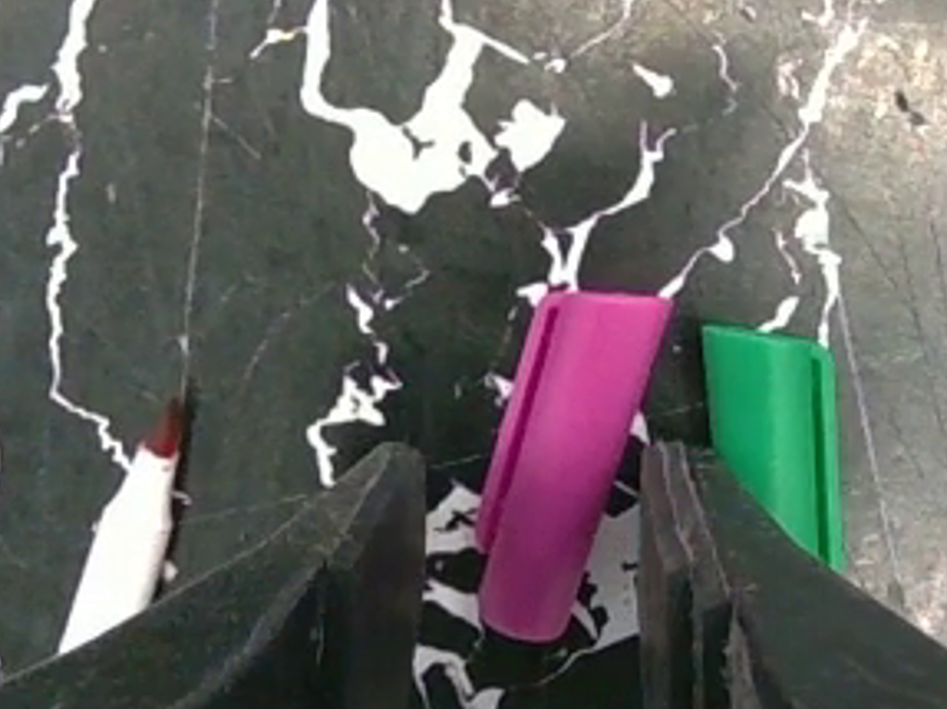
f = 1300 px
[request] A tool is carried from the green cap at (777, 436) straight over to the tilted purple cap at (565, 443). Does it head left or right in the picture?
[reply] Left
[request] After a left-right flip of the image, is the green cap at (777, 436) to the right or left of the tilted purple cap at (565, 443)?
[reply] Left
